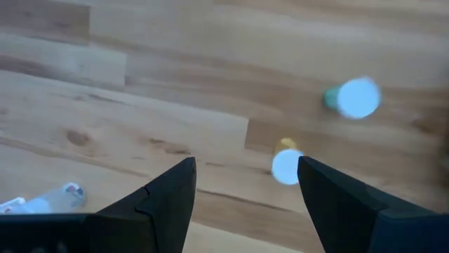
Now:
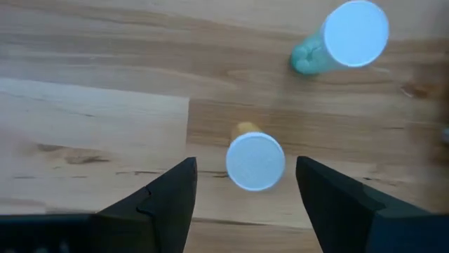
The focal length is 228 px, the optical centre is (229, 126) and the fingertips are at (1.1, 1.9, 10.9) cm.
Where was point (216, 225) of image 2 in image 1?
[259, 206]
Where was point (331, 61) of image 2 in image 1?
[343, 111]
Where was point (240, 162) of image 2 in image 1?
[281, 166]
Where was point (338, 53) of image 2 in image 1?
[347, 108]
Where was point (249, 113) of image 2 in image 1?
[290, 132]
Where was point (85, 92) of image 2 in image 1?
[183, 108]
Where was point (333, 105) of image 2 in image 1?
[355, 133]
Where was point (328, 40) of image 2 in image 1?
[341, 100]
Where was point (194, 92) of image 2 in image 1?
[253, 114]
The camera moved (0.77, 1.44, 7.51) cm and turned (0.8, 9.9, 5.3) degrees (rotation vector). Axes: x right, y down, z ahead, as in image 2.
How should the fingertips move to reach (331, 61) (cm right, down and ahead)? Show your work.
Match in image 1: (343, 111)
Lens distortion: small
With the camera's turn undone = (343, 111) rotated by (-0.8, -9.9, -5.3) degrees = (296, 107)
Shift in y = 107 - 61 = 46 px
Pixels from centre = 107 - 126 = -19 px
Depth = (focal length · move down - pixels from centre · move ahead) / shift = (228 · 1.44 - (-19) · 7.51) / 46 = (328.32 - (-142.69)) / 46 = 471.01 / 46 = 10.2 cm
Right of the camera = (x - centre x) · depth / focal length = (331 - 229) · 10.2 / 228 = 4.6 cm
Down from the camera = (y - centre y) · depth / focal length = (61 - 126) · 10.2 / 228 = -2.9 cm
From the fingertips = (right, down, depth) - fingertips = (4.6, -2.9, 10.2) - (1.1, 1.9, 10.9) = (3.5, -4.8, -0.7) cm
Between the fingers? no
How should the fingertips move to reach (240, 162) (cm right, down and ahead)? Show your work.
Match in image 1: (281, 166)
Lens distortion: small
With the camera's turn undone = (281, 166) rotated by (-0.8, -9.9, -5.3) degrees = (244, 165)
Shift in x = 244 - 240 = 4 px, too small to triangulate
Depth ≈ 9.8 cm
Right of the camera = (x - centre x) · depth / focal length = (240 - 229) · 9.8 / 228 = 0.5 cm
Down from the camera = (y - centre y) · depth / focal length = (162 - 126) · 9.8 / 228 = 1.5 cm
From the fingertips = (right, down, depth) - fingertips = (0.5, 1.5, 9.8) - (1.1, 1.9, 10.9) = (-0.6, -0.4, -1.1) cm
Between the fingers? yes
